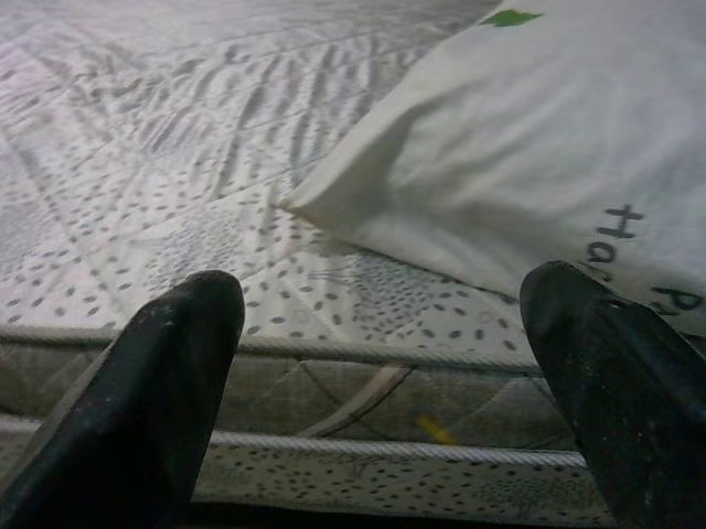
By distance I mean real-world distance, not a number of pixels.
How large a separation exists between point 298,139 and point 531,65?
0.263m

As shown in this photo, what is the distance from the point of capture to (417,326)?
30.2cm

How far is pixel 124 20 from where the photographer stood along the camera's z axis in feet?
2.537

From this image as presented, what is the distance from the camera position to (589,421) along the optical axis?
0.075 meters

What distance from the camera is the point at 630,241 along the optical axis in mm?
240

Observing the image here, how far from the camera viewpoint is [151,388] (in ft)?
0.200

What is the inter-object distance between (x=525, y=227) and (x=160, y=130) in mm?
401

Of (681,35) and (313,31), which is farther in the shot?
(313,31)

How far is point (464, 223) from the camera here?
29.9 cm

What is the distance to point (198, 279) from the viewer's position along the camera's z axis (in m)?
0.091

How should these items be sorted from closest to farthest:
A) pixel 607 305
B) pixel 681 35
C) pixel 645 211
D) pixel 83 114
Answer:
pixel 607 305 → pixel 645 211 → pixel 681 35 → pixel 83 114

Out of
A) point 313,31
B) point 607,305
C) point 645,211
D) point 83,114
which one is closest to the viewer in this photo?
point 607,305

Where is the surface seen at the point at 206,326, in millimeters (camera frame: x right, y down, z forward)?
(-27, 11, 80)

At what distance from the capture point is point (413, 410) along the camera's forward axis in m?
0.290

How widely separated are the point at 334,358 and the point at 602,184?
0.613ft

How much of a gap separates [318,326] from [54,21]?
81.7 centimetres

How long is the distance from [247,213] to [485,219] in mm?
200

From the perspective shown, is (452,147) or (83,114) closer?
(452,147)

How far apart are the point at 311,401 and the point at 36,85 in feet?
1.867

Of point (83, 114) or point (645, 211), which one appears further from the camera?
point (83, 114)

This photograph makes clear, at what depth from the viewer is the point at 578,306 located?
0.257 feet

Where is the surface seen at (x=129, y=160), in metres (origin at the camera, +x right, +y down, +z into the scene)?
(-0.225, -0.105, 0.440)

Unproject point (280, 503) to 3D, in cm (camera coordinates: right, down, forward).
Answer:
(-6.7, 20.8, 39.2)
